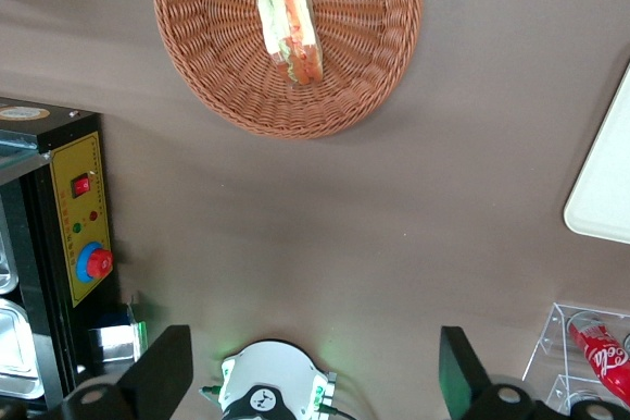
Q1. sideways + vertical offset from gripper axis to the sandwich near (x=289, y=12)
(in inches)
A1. 1.9 in left, 7.5 in up

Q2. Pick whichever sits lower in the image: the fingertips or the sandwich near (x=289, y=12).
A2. The fingertips

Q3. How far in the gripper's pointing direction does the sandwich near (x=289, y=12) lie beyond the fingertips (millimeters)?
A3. About 294 mm

